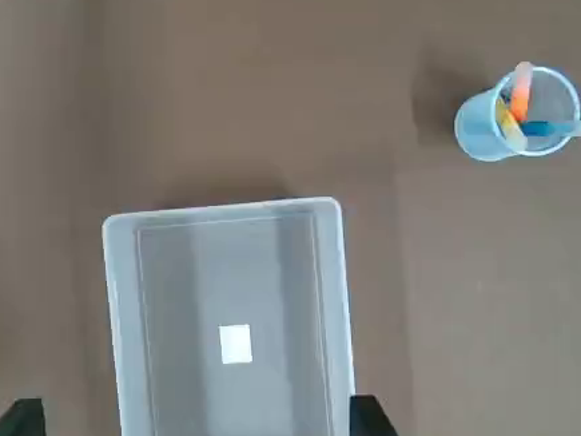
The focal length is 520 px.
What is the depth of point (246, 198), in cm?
60.7
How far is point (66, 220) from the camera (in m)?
0.612
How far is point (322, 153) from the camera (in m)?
0.605
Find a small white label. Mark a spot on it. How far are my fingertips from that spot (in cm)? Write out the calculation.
Where the fingertips would meet: pixel (201, 400), depth ≈ 15.6 cm
Small white label: pixel (235, 340), depth ≈ 61.0 cm
Ahead = object depth - fingertip depth = 61.0 - 15.6 = 45.4 cm
Right of the fingertips ≈ 1.5 cm
Down from the fingertips ≈ 8.8 cm
Distance = √(ahead² + right² + down²) = √(45.4² + 1.5² + 8.8²) = 46.3 cm
